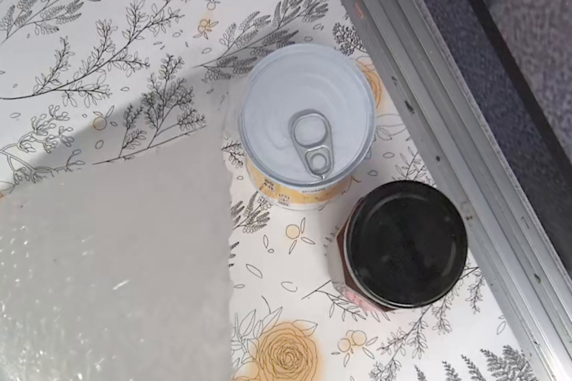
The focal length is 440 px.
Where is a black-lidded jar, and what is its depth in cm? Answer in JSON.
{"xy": [399, 262], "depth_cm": 20.1}
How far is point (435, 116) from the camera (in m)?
0.310
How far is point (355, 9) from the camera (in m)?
0.311
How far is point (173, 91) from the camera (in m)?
0.302
